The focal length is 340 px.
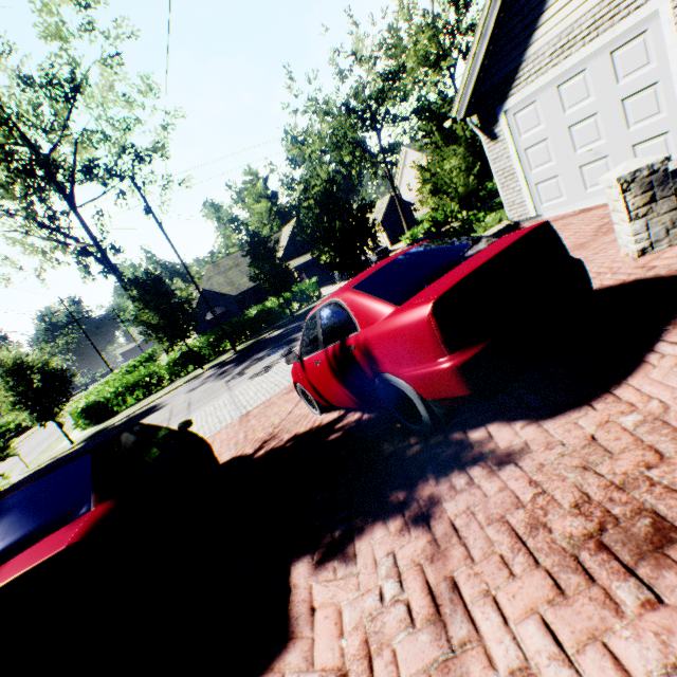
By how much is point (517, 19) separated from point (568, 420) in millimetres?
9672

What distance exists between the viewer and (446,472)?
247 centimetres

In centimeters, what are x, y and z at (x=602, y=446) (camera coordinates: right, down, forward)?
(148, 61, 190)

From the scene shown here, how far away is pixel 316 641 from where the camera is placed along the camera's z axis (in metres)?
1.87

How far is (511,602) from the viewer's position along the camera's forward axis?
4.87ft

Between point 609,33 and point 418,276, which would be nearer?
point 418,276

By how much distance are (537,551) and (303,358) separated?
3.86 metres

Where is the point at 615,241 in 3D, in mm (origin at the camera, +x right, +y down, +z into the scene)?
(4185, -1464, 5121)

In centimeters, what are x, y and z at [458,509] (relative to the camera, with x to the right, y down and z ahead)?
(75, 106, 211)

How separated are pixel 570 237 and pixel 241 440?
27.4 feet

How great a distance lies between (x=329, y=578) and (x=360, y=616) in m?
0.41

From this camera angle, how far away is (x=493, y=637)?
141cm

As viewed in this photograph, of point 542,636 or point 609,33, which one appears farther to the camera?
point 609,33

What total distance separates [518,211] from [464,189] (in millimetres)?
8316

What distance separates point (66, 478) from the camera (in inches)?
109

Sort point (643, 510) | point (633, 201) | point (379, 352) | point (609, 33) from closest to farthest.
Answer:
point (643, 510), point (379, 352), point (633, 201), point (609, 33)

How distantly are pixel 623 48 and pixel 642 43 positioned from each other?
300 mm

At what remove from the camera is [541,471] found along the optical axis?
1.99 metres

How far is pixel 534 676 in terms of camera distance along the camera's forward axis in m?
1.23

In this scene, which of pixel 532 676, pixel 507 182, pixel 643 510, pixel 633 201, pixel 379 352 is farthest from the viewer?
pixel 507 182

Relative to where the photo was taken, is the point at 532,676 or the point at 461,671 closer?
the point at 532,676

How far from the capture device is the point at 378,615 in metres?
1.81

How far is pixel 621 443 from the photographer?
185 centimetres
